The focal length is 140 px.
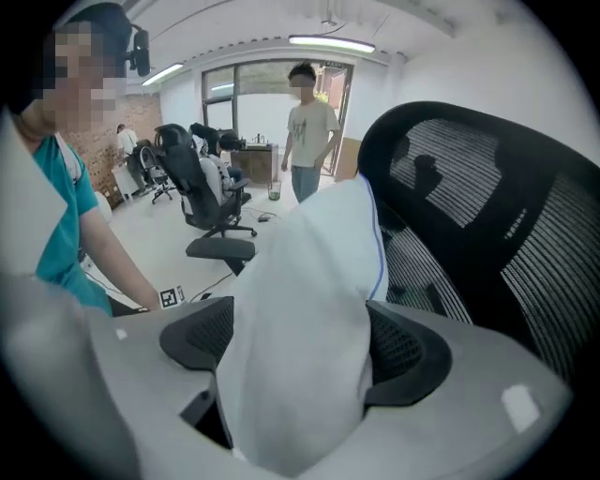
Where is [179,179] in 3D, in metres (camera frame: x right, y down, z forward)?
(-0.900, -0.423, 0.833)

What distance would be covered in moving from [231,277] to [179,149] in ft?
3.243

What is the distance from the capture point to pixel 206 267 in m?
1.125

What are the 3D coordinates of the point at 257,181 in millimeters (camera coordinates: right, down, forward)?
(-810, -1050, 2567)

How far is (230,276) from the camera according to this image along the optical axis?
1.075 m

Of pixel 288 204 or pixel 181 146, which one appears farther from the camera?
pixel 288 204

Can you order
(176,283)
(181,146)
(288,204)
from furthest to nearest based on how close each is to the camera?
(288,204) > (176,283) > (181,146)

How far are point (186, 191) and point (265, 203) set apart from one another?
1.243 m

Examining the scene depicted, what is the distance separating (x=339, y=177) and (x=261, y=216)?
2121 millimetres

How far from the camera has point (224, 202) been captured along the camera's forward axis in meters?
1.119

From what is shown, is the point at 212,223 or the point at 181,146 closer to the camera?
the point at 181,146

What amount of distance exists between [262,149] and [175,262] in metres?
2.070

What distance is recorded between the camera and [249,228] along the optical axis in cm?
147.4

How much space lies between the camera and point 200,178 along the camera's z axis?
0.825 metres

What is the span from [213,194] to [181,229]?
1021 millimetres

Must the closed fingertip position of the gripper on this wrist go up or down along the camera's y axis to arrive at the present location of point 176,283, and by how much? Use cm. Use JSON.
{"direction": "down", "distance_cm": 35.9}

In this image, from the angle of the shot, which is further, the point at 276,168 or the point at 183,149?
the point at 276,168

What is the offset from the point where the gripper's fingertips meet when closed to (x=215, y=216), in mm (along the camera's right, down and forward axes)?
(-648, -207, 895)

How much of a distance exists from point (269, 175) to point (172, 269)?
211.3 centimetres

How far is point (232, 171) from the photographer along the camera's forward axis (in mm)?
1959

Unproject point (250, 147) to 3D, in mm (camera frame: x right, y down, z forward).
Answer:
(-823, -1495, 2103)

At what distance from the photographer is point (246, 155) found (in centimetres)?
221.4

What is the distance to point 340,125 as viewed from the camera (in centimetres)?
257.8

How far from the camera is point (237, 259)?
1.400ft

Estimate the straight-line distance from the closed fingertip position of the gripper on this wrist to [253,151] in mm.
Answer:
2666

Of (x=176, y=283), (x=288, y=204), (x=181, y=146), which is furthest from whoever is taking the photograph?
(x=288, y=204)
